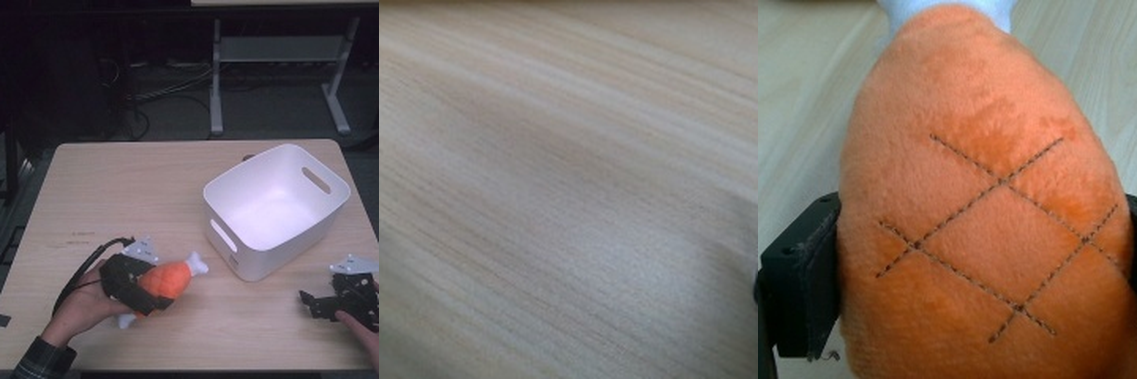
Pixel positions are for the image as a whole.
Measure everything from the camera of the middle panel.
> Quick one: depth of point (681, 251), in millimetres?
125 millimetres from the camera.
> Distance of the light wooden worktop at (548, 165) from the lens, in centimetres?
It's about 13.1 centimetres away.
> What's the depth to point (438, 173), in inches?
Maybe 5.0 inches.
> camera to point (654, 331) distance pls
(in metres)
The depth is 0.118 metres.
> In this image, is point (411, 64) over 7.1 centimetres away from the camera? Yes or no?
yes
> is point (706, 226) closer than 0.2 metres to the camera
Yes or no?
yes
